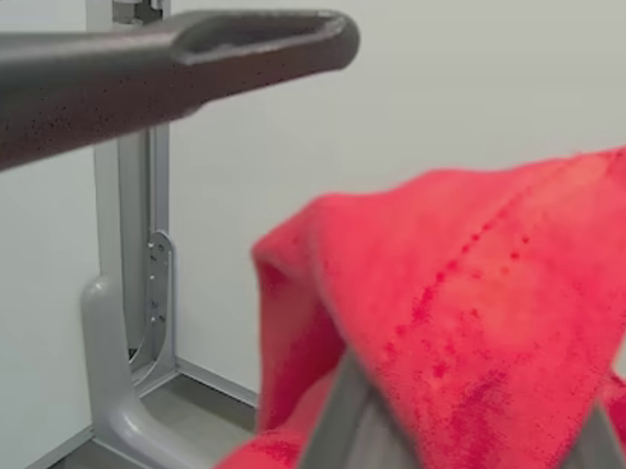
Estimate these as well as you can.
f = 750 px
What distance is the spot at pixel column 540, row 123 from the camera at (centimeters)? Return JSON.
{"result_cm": 59.7}
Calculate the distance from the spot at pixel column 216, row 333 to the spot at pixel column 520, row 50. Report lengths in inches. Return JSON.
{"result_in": 19.6}
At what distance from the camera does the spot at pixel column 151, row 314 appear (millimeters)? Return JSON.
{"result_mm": 931}
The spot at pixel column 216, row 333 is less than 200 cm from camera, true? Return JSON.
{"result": true}
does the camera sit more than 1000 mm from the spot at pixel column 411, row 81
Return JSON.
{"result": false}
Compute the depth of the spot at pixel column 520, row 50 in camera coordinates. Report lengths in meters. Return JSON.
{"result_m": 0.584}
